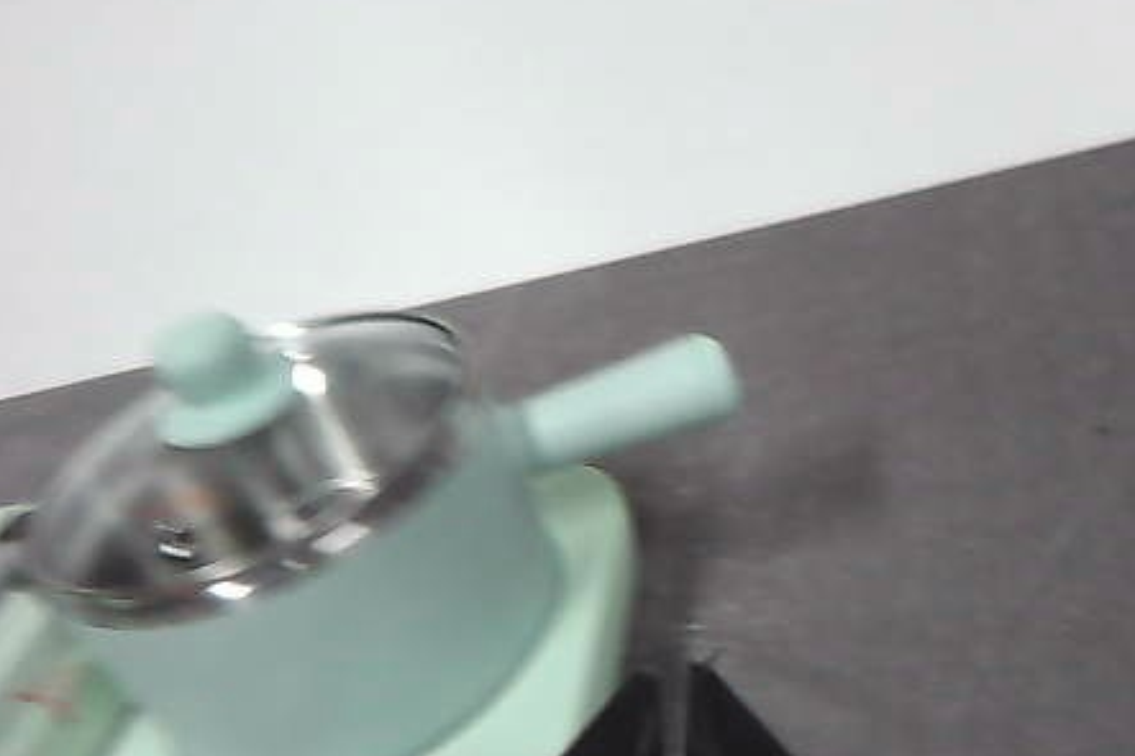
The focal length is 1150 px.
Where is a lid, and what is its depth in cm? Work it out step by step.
Pixel: (277, 442)
Endpoints: (25, 541), (458, 353)
Apparent size = √((458 - 25)² + (541 - 353)²) = 472 px
Real size ≈ 15.0 cm
Depth = focal length · real size / apparent size = 1150 · 15.0 / 472 = 36.5 cm
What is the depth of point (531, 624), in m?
0.397
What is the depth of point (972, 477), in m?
0.494
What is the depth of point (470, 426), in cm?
37.4
